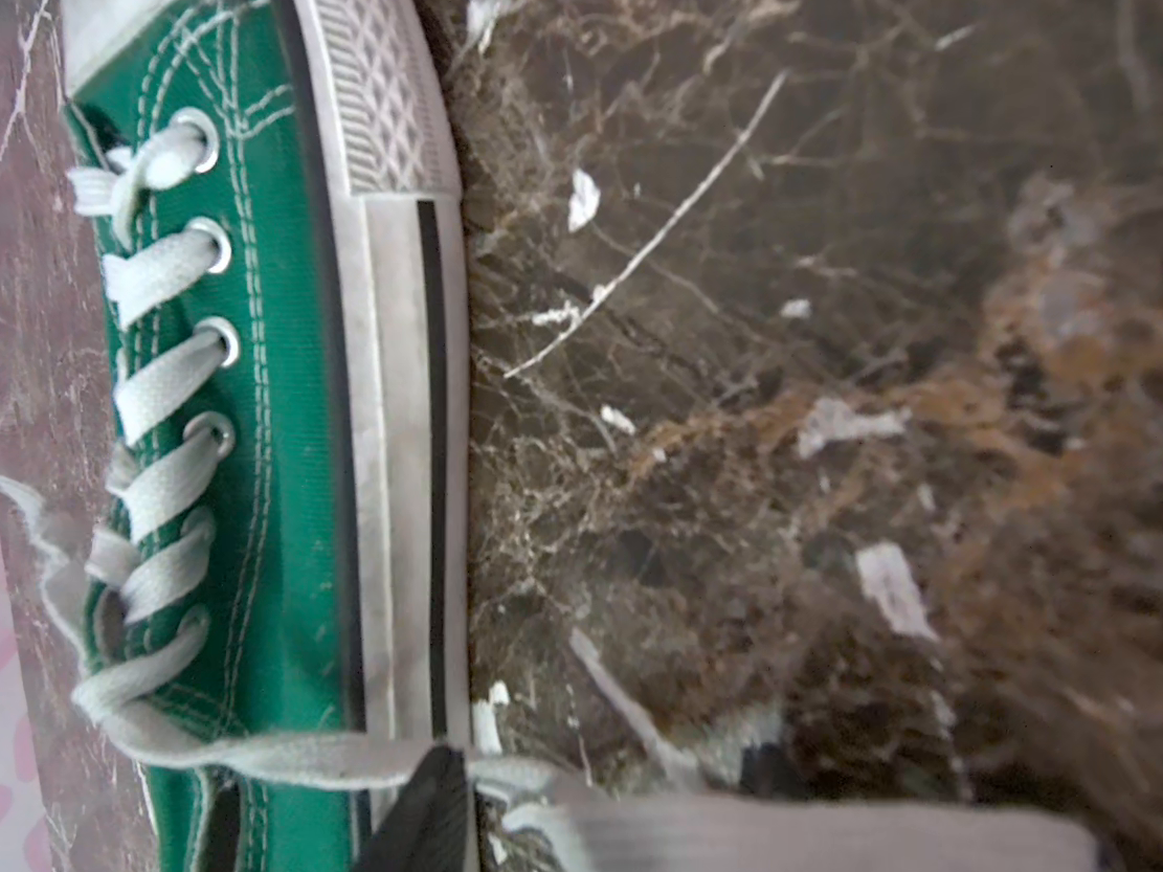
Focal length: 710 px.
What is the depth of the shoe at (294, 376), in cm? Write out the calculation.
True size ≈ 6.4 cm
Edge pixels: (116, 382), (466, 372)
Apparent size = √((466 − 116)² + (382 − 372)²) = 350 px
Depth = focal length × true size ÷ apparent size = 710 × 6.4 ÷ 350 = 13.0 cm
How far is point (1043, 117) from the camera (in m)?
0.071
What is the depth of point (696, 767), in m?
0.108
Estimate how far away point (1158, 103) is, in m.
0.065
